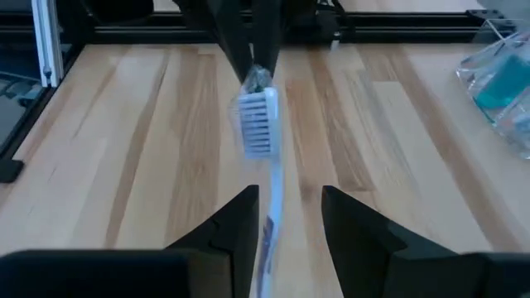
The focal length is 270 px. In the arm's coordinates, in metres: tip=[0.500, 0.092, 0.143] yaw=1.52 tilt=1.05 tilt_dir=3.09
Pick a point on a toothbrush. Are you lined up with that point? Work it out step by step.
Toothbrush: pixel (261, 132)
Where the gripper would land, going straight down: (275, 287)
Gap right in the image ≈ -0.013 m
Gap up in the image ≈ 0.016 m
Image right, in the arm's axes = (cos(yaw), sin(yaw)) = (cos(1.52), sin(1.52)) = (0.051, 0.999)
Image up, in the arm's axes = (-sin(yaw), cos(yaw)) = (-0.999, 0.051)
Move = gap right * image right + gap up * image up = -0.013 * (0.051, 0.999) + 0.016 * (-0.999, 0.051) = (-0.017, -0.012) m
Target = tip + move = (0.500, 0.092) + (-0.017, -0.012) = (0.483, 0.080) m
Length of the move = sqrt((-0.017)^2 + (-0.012)^2) = 0.021 m
Lined up (within 0.02 m)? 0.021 >= 0.02, so no
